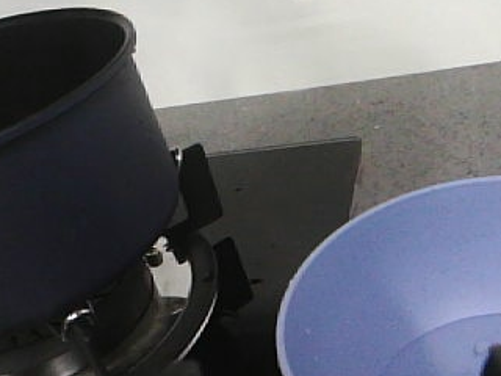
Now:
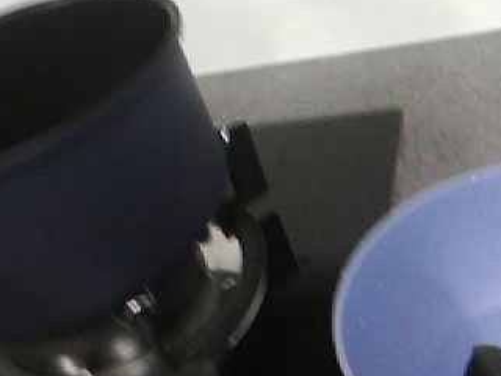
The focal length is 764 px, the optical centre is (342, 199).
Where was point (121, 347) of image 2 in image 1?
[60, 365]
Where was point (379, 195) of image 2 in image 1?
[335, 219]
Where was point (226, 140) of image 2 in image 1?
[179, 159]
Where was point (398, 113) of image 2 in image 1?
[357, 143]
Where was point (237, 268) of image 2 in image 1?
[187, 292]
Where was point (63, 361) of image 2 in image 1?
out of view
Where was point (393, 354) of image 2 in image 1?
[341, 368]
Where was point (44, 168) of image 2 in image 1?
out of view
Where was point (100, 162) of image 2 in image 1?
[42, 162]
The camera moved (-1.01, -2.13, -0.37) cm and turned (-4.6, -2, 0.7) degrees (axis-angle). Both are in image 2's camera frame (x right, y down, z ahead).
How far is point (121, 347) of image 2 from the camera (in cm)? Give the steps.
Same point in image 1: (60, 365)
Lens distortion: small
With the camera's turn undone = (60, 365) rotated by (4.6, 2, -0.7) degrees = (95, 303)
Disparity in y = 303 - 347 = -44 px
Pixels from centre = 303 - 199 = 104 px
Depth = (focal length * move down - pixels from centre * move ahead) / disparity = (764 * (-2.13) - 104 * (-0.37)) / (-44) = (-1627.32 - (-38.48)) / (-44) = -1588.84 / (-44) = 36.1 cm
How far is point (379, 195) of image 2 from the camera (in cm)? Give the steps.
Same point in image 1: (335, 219)
Lens distortion: small
With the camera's turn undone = (335, 219) rotated by (4.6, 2, -0.7) degrees = (362, 158)
Disparity in y = 158 - 195 = -37 px
Pixels from centre = 158 - 199 = -41 px
Depth = (focal length * move down - pixels from centre * move ahead) / disparity = (764 * (-2.13) - (-41) * (-0.37)) / (-37) = (-1627.32 - 15.17) / (-37) = -1642.49 / (-37) = 44.4 cm
